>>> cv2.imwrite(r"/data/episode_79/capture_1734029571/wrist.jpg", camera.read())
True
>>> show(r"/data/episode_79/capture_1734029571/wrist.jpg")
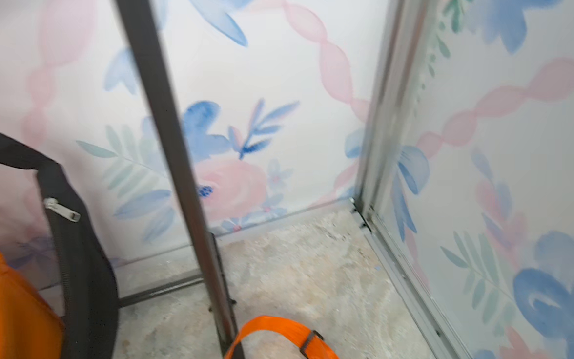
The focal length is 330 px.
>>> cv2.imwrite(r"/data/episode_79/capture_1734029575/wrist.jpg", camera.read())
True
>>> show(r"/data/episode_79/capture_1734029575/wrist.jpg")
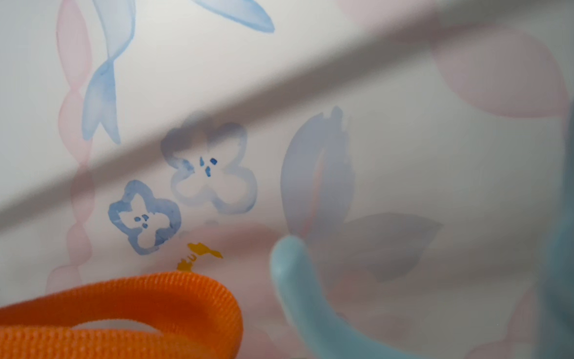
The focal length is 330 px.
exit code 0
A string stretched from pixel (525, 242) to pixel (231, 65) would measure 8.0 inches.
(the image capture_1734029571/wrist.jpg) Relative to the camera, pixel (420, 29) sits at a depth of 15.0 inches.
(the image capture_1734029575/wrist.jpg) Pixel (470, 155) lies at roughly 8.3 inches from the camera.
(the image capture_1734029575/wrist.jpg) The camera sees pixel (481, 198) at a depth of 8.5 inches.
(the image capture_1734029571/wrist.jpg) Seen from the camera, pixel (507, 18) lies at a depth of 11.7 inches.
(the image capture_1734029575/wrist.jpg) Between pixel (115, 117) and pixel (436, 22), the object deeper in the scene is pixel (115, 117).
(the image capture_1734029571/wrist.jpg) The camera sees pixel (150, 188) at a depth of 16.6 inches.
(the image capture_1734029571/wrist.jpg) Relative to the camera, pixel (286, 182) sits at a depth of 20.0 inches.
